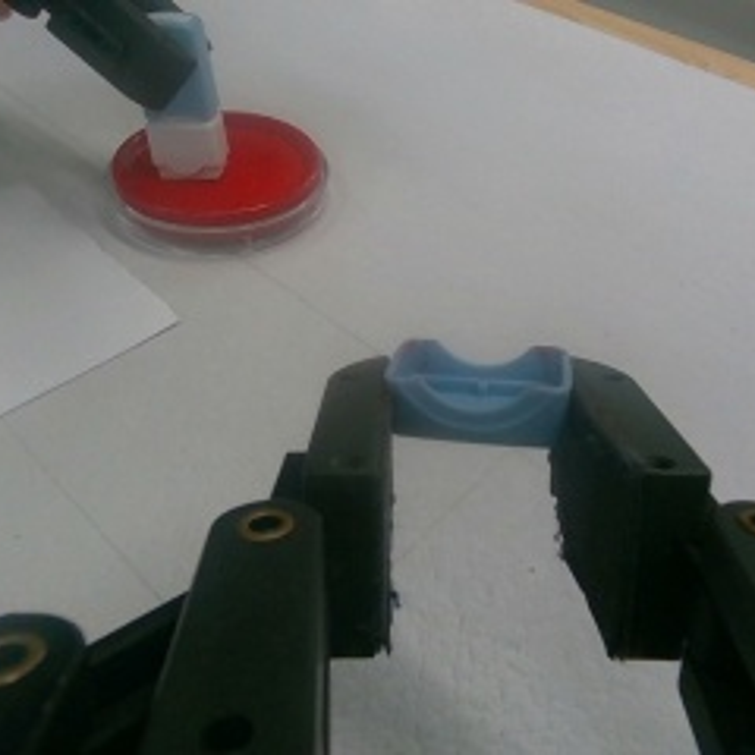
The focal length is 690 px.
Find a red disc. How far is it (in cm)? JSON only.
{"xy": [268, 180], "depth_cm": 24.7}
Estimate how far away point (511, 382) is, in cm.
9.6
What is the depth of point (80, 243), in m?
0.236
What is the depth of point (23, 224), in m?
0.240
